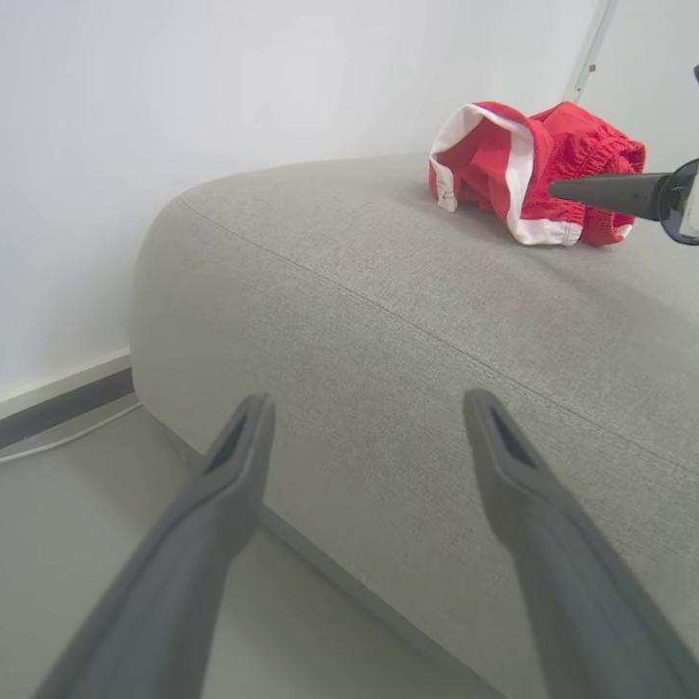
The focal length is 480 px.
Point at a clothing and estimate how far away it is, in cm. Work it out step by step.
Pixel: (505, 151)
Edge pixels: (537, 115), (537, 244)
Size in the image = 244 - 115 = 129 px
Real size: about 9.7 cm
Distance = focal length * real size / size in the image = 480 * 9.7 / 129 = 36.1 cm
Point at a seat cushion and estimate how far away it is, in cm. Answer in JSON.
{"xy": [336, 297], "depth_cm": 33.3}
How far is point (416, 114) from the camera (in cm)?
90.0
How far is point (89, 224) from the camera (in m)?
0.521
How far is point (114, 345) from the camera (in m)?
0.638
